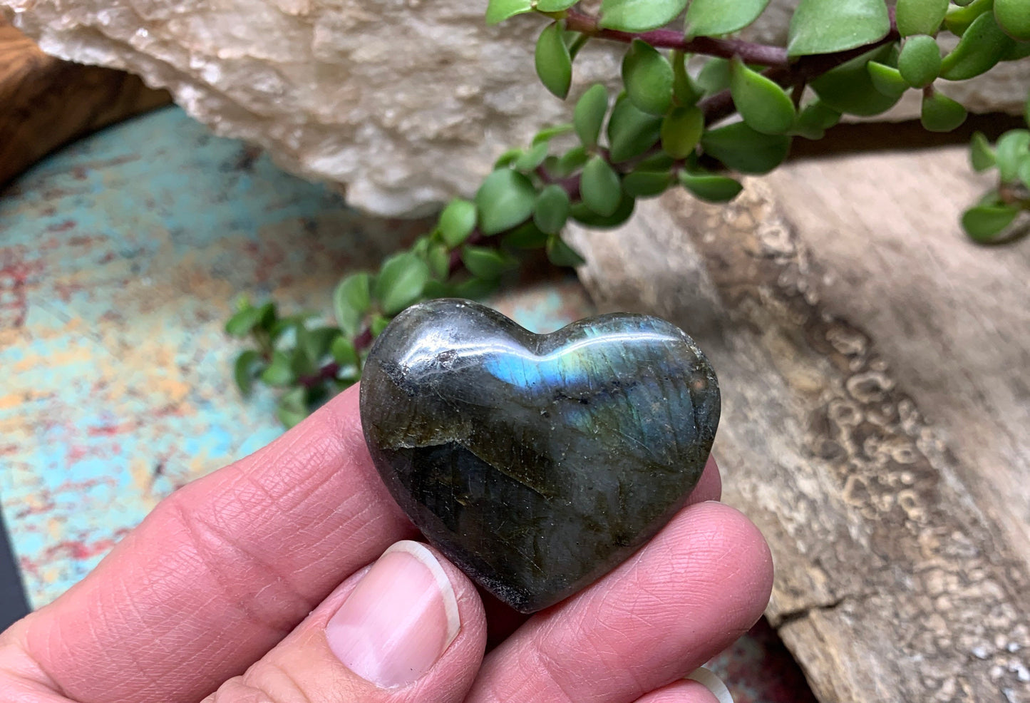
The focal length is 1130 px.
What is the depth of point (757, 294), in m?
0.19
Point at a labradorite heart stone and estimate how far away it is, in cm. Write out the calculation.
Pixel: (537, 439)
Opposite edges: (363, 423), (706, 455)
Size in the image = √((706 - 363)² + (455 - 423)²) = 344 px
Actual size ≈ 4.0 cm
Distance from the camera = focal length × actual size / size in the image = 1130 × 4.0 / 344 = 13.1 cm
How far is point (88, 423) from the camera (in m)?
0.19
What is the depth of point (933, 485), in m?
0.16
